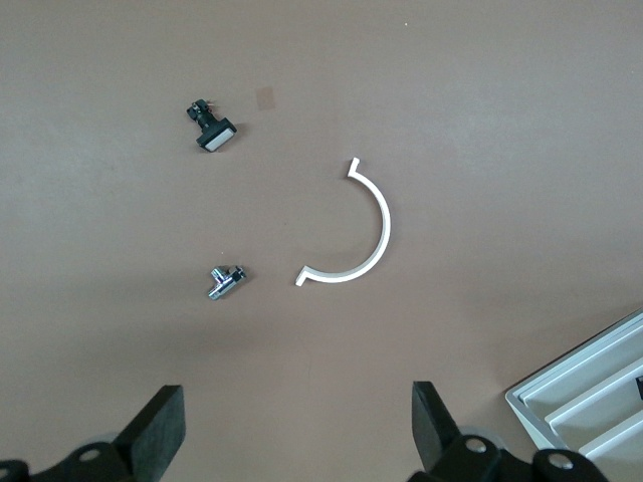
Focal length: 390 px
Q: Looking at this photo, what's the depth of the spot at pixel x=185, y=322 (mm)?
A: 573 mm.
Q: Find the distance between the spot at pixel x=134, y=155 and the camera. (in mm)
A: 541 mm.
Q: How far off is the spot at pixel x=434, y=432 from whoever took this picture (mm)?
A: 116 mm.
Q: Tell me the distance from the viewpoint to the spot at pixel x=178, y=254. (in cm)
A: 56.0 cm.
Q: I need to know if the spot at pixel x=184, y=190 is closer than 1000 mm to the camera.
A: Yes.
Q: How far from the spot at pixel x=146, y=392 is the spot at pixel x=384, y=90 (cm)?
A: 56.3 cm.
